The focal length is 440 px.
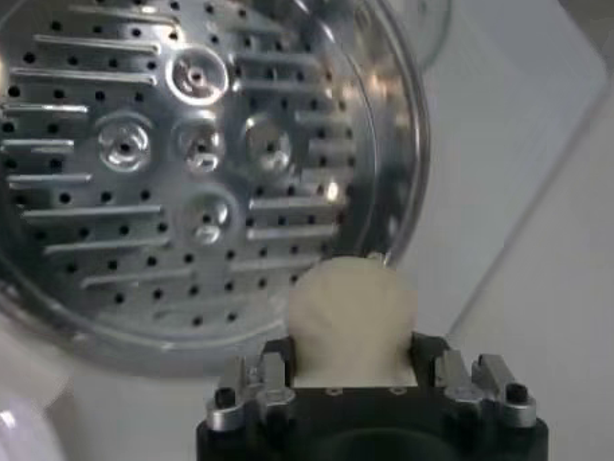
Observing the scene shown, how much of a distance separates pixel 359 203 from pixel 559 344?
1.072ft

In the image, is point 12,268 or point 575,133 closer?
point 12,268

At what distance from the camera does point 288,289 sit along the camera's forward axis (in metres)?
0.338

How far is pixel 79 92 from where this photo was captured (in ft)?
1.010

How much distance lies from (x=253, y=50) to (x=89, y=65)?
0.115 m

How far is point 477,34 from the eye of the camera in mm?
589

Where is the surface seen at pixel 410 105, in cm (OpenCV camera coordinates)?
(7.4, -8.8, 31.2)

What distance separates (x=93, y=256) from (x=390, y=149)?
8.72 inches

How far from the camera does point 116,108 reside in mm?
314

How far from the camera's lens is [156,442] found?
43.7 centimetres

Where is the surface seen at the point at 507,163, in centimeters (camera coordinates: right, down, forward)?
(27.3, -9.1, 58.8)

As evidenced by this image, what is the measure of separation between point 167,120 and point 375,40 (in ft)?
0.527

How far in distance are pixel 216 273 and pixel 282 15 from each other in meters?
0.208

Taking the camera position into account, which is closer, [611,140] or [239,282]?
[239,282]

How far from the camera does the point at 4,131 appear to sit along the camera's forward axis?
29.5 centimetres

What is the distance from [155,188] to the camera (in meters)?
0.318

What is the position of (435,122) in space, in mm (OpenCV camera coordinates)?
(165, -137, 559)

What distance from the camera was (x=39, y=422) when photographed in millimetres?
389

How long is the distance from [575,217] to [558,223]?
22mm

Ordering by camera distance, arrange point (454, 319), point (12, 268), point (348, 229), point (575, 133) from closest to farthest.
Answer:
point (12, 268)
point (348, 229)
point (454, 319)
point (575, 133)

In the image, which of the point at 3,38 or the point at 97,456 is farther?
the point at 97,456

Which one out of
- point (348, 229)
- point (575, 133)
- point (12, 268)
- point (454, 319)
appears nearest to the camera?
point (12, 268)

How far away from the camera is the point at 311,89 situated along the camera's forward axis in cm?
35.9
